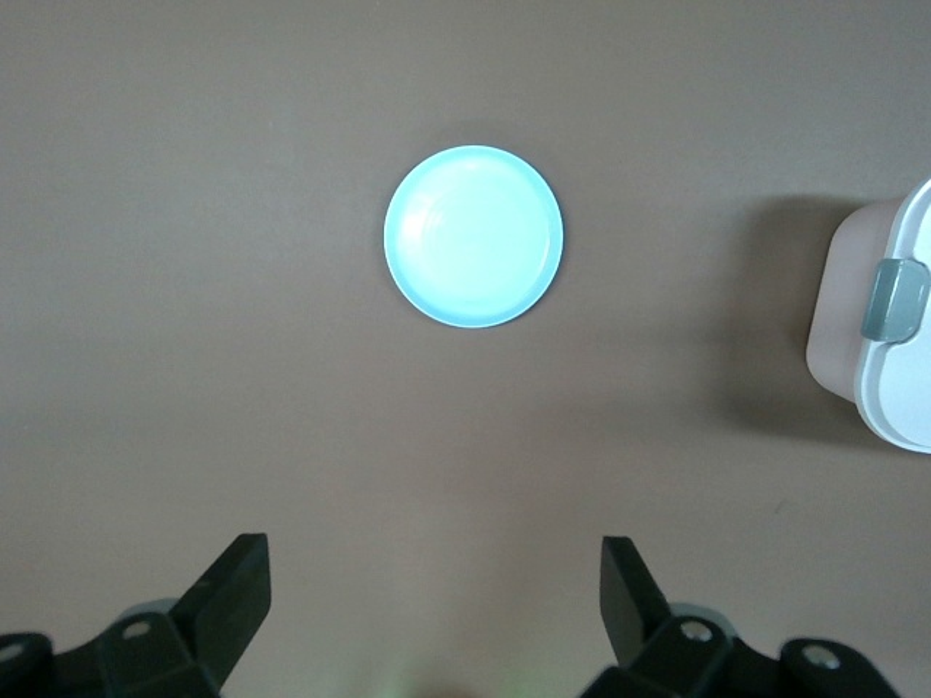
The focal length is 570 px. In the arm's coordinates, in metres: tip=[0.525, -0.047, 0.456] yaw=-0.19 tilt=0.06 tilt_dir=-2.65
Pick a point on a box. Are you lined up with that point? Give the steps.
Box: at (886, 335)
Where the gripper would land: (482, 357)
Offset right in the picture ≈ 0.327 m
Offset up in the picture ≈ 0.033 m
Picture right, in the arm's axes = (cos(yaw), sin(yaw)) = (cos(-0.19), sin(-0.19)) = (0.982, -0.189)
Picture up, in the arm's axes = (-sin(yaw), cos(yaw)) = (0.189, 0.982)
Move = offset right * picture right + offset up * picture up = 0.327 * (0.982, -0.189) + 0.033 * (0.189, 0.982) = (0.327, -0.029) m
Goal = tip + move = (0.525, -0.047) + (0.327, -0.029) = (0.852, -0.076) m
Distance to move = sqrt(0.327^2 + (-0.029)^2) = 0.328 m
Lined up (within 0.02 m)? 0.328 >= 0.02, so no
